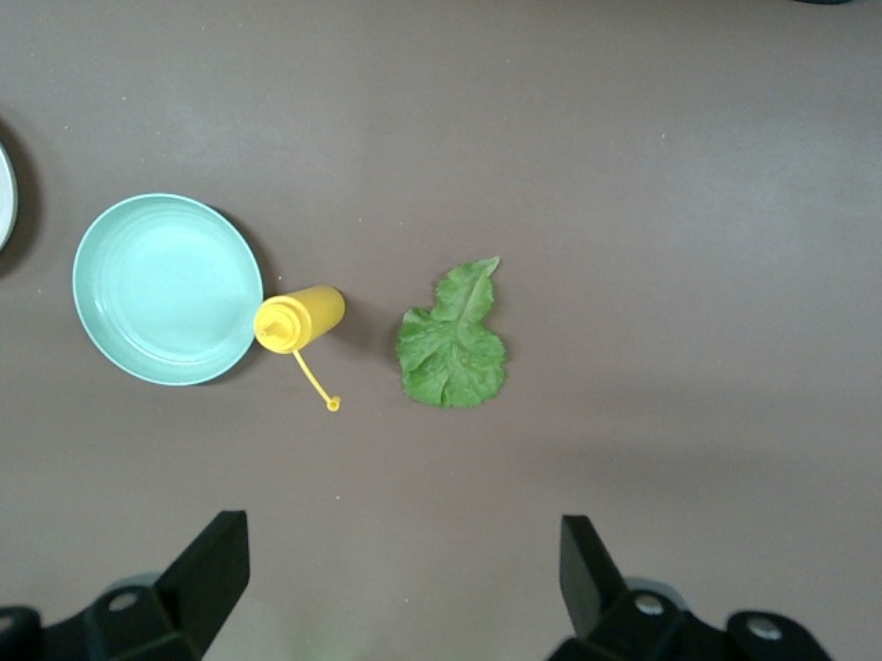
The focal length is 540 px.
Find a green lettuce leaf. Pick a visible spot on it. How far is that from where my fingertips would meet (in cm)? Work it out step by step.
Where the fingertips would meet: at (409, 526), depth ≈ 16.4 cm
Green lettuce leaf: at (451, 358), depth ≈ 56.8 cm
Ahead = object depth − fingertip depth = 56.8 − 16.4 = 40.4 cm
Right of the fingertips ≈ 1.8 cm
Down from the fingertips ≈ -3.2 cm
Total distance = √(ahead² + right² + down²) = √(40.4² + 1.8² + (-3.2)²) = 40.6 cm
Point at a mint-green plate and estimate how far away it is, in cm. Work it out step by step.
Location: (167, 274)
Opposite edges: (145, 379), (186, 199)
Apparent size = √((186 − 145)² + (379 − 199)²) = 185 px
Physical size ≈ 19.6 cm
Distance from the camera = focal length × physical size / apparent size = 540 × 19.6 / 185 = 57.2 cm
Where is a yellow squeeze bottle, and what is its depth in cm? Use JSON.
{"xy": [290, 320], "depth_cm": 41.7}
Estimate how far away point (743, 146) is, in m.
0.527
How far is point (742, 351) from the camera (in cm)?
56.4
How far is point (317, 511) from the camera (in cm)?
61.3
